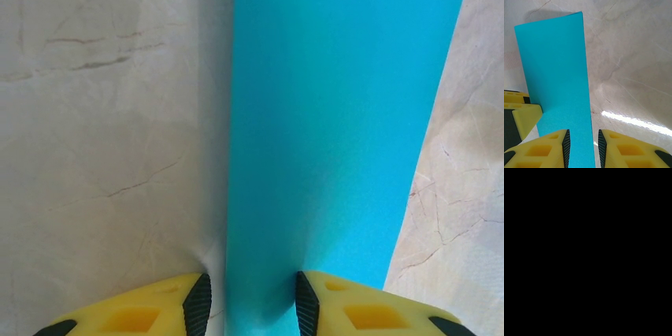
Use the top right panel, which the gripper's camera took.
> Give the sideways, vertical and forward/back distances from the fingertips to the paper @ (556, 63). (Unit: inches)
Left: 1 inch, up: 1 inch and forward: 3 inches
